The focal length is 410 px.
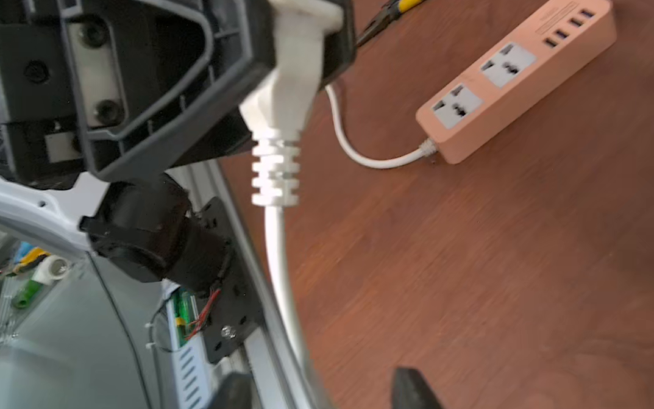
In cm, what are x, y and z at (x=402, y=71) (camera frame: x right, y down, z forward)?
(8.3, -13.7, 43.8)

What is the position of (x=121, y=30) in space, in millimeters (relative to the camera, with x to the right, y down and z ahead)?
(-66, -52, 127)

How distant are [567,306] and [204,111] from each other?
24.2cm

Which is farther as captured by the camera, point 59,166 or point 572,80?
point 572,80

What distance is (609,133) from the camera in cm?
28.0

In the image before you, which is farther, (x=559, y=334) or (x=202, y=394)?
(x=202, y=394)

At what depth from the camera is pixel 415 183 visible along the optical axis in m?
0.363

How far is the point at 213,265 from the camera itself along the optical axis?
452mm

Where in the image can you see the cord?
(283, 283)

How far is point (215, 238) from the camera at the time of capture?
46.0cm

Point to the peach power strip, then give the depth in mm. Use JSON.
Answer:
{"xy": [518, 69], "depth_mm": 315}

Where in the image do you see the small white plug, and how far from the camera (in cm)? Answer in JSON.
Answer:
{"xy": [294, 56], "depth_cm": 10.4}

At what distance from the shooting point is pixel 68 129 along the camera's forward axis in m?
0.145

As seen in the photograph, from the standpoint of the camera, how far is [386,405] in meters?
0.298

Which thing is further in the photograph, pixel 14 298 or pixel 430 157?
pixel 14 298

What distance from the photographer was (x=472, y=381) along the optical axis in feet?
0.888

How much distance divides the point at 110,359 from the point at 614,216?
0.558 metres

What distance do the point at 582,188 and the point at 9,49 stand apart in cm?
31.5

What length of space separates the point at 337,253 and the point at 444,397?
5.72 inches

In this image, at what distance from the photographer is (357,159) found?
415 millimetres
